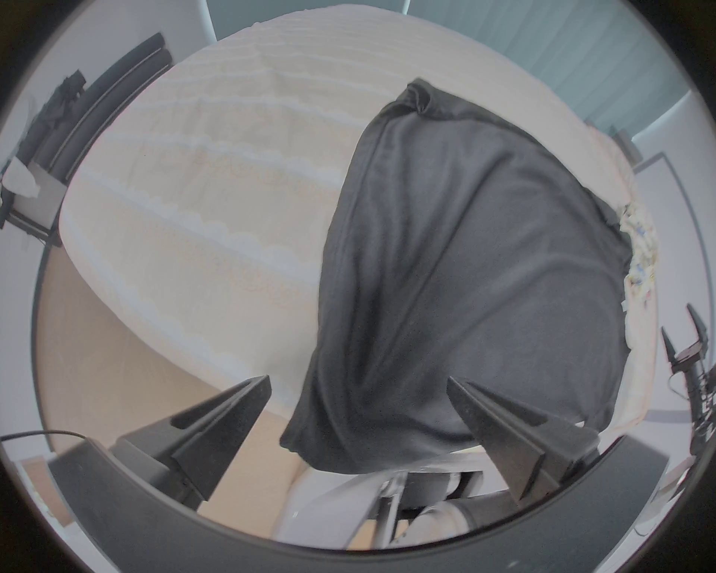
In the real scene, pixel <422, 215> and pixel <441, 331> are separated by 9 cm, point to point.
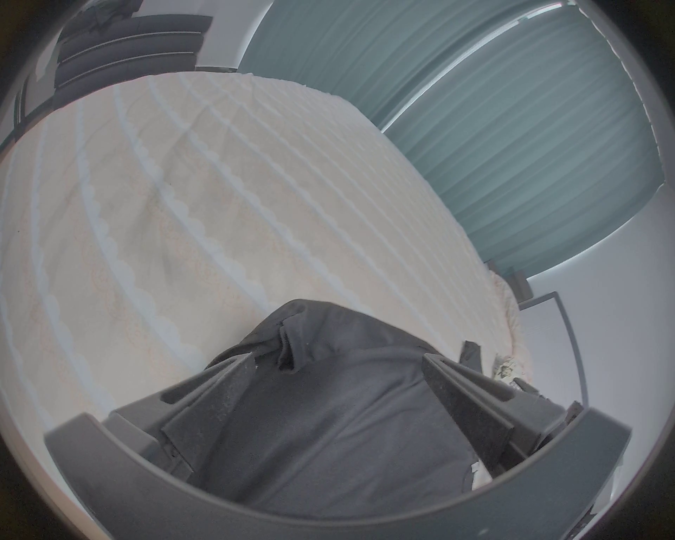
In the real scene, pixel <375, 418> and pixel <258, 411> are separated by 13 cm, point to point.
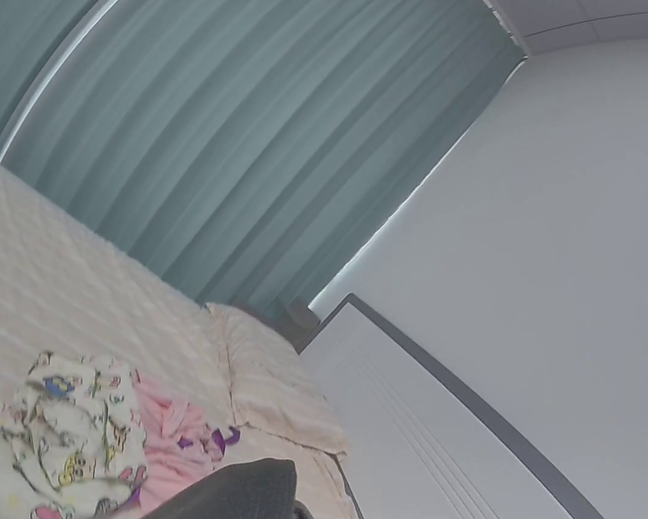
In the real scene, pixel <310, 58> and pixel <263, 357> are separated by 144 cm, point to point.
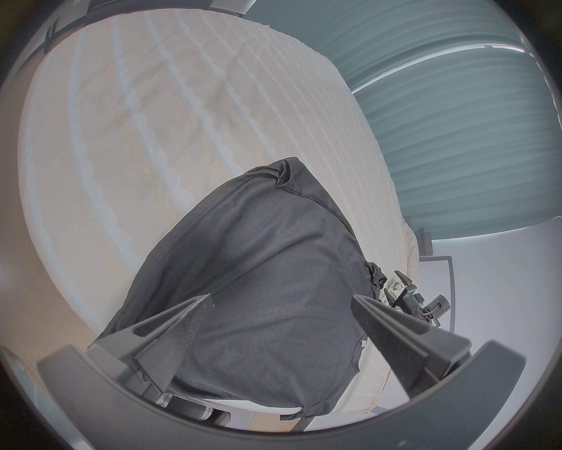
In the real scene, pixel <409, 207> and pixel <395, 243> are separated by 99 cm, point to point.
